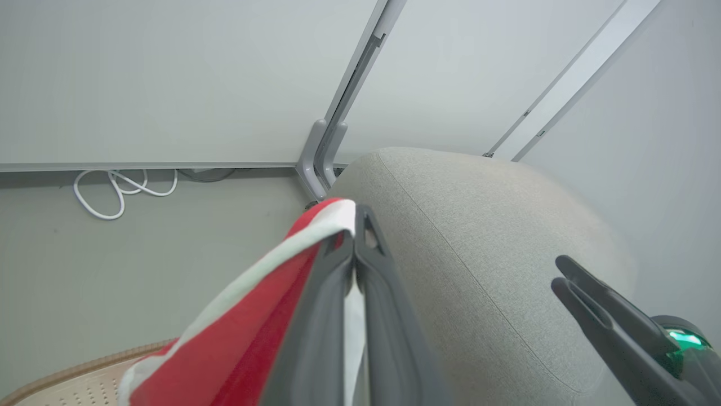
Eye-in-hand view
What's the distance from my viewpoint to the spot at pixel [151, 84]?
Roughly 49.6 cm.

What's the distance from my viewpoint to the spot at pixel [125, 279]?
Looks like 48.8 cm.

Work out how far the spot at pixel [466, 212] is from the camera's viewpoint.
49.0 cm or so.

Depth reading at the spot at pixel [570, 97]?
That's 125.2 cm.

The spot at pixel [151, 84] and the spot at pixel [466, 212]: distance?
I'd say 62.6 cm.

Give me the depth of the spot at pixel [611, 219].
Somewhere near 113.9 cm.

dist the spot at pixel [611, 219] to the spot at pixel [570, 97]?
Roughly 58.3 cm.

